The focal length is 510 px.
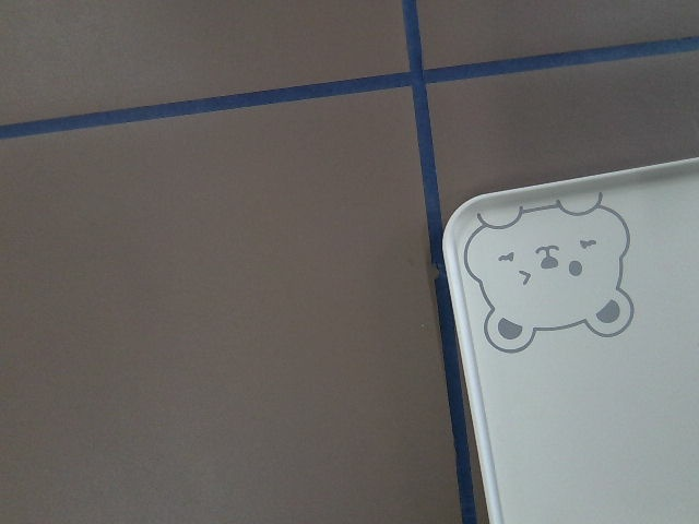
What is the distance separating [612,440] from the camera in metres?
0.347

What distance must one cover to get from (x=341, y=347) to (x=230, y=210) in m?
0.125

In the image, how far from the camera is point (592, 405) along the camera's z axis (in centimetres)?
34.8

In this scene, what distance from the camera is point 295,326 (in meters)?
0.359

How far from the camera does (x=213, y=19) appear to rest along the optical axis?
1.181 ft

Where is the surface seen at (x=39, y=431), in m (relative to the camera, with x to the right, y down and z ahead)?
(-0.224, 0.121, 0.365)

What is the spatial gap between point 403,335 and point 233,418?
0.441 ft

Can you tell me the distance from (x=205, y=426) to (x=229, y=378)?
0.038m

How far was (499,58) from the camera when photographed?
1.158 feet

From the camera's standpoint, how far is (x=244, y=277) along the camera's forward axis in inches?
14.18

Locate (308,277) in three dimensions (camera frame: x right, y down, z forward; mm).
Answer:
(-29, 9, 358)

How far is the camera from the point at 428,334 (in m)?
0.354

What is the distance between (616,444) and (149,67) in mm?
420

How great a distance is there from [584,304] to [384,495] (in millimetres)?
192

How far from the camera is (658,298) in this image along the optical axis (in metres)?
0.345

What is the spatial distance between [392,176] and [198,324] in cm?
17.3

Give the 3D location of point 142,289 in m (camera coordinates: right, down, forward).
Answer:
(-0.148, 0.018, 0.363)

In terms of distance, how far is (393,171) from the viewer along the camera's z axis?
35.6cm
